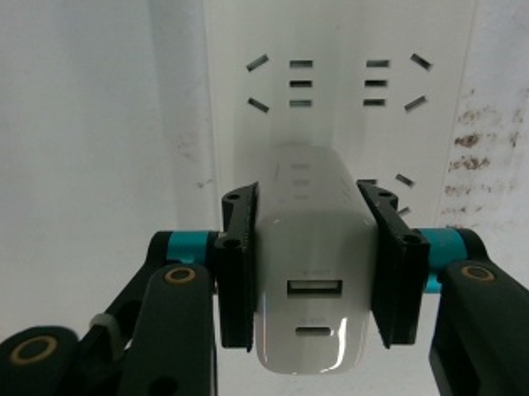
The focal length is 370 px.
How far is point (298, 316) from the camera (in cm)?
8.9
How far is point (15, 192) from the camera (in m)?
0.160
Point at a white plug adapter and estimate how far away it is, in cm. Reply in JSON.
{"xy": [316, 227], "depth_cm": 8.1}
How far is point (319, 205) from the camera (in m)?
0.082
